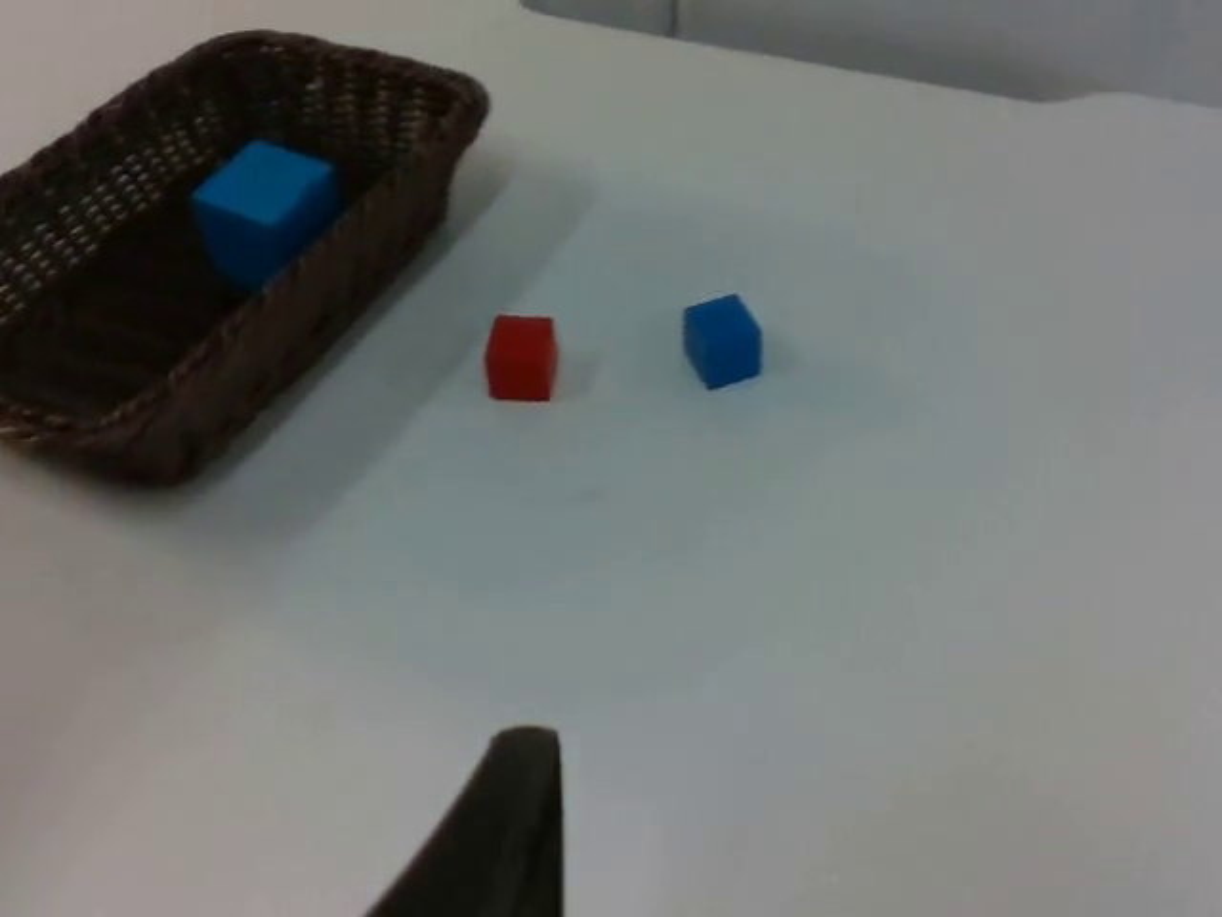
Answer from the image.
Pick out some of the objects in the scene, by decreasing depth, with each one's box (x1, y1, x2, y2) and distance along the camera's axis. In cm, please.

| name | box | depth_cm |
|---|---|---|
| brown wicker basket | [0, 32, 489, 483] | 57.8 |
| blue cube | [193, 141, 342, 290] | 55.6 |
| red cube | [485, 315, 559, 401] | 53.8 |
| blue cube | [684, 294, 762, 390] | 53.7 |

